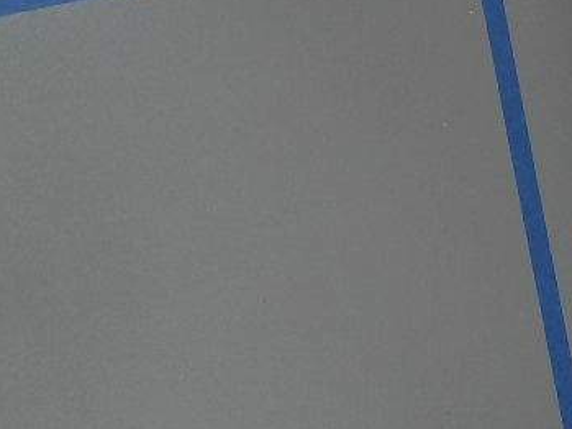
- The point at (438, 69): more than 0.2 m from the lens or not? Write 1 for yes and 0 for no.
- 1
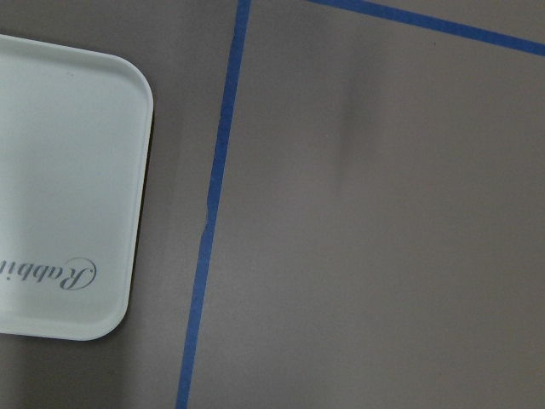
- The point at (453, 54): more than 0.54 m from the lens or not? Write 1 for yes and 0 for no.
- 0
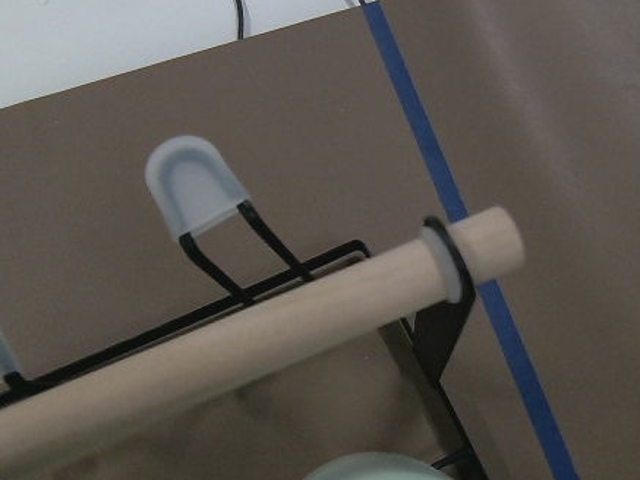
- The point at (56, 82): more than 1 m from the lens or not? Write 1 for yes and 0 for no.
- 0
